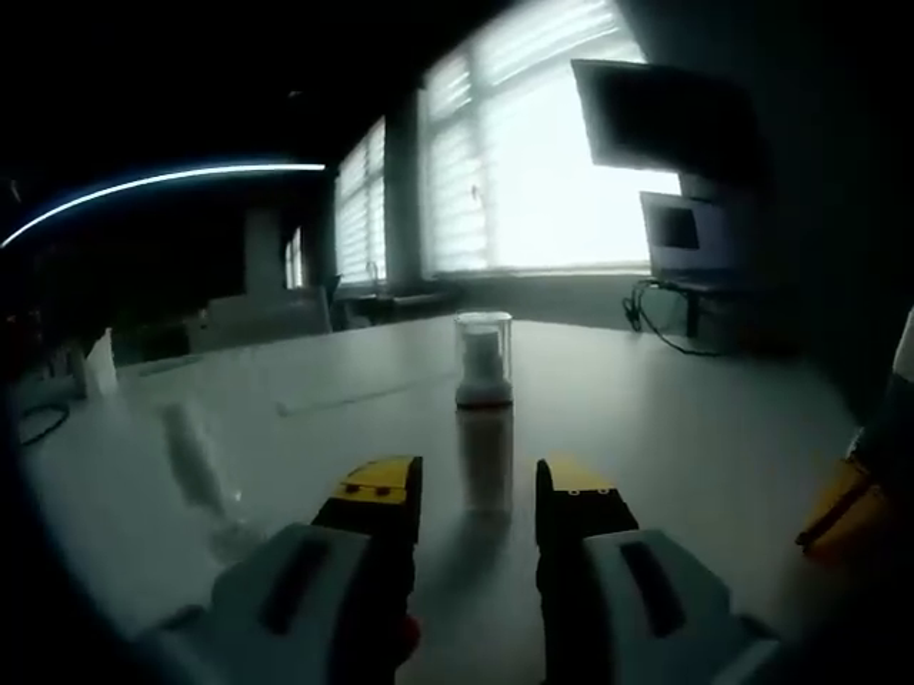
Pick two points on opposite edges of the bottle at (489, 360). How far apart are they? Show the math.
True span ≈ 2.3 cm
Endpoints: (461, 361), (509, 360)
Span in the image = √((509 - 461)² + (361 - 360)²) = 48 px
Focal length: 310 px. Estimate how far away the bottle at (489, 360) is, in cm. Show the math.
Depth = focal length × true span / span in the image = 310 × 2.3 / 48 = 14.9 cm
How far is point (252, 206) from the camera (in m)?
3.257
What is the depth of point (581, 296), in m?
1.262
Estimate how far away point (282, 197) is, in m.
3.552
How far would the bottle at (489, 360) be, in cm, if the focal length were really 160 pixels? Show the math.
Depth = focal length × true span / span in the image = 160 × 2.3 / 48 = 7.7 cm
